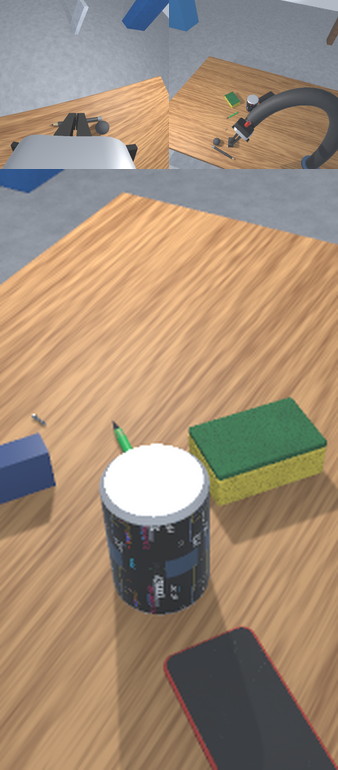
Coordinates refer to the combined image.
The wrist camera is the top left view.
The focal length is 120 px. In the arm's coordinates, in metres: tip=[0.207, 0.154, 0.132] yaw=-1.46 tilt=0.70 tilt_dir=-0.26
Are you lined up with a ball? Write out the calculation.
Ball: pixel (102, 127)
Going straight down, the gripper lands at: (60, 125)
Error right in the picture: about 0.105 m
Error up in the picture: about -0.005 m
Picture right, in the arm's axes = (cos(yaw), sin(yaw)) = (cos(-1.46), sin(-1.46)) = (0.111, -0.994)
Picture up, in the arm's axes = (-sin(yaw), cos(yaw)) = (0.994, 0.111)
Move = error right * picture right + error up * picture up = 0.105 * (0.111, -0.994) + (-0.005) * (0.994, 0.111) = (0.007, -0.105) m
New position = tip + move = (0.207, 0.154) + (0.007, -0.105) = (0.214, 0.049) m
Distance to move = sqrt(0.007^2 + (-0.105)^2) = 0.105 m
Lined up (within 0.02 m)? 0.105 >= 0.02, so no
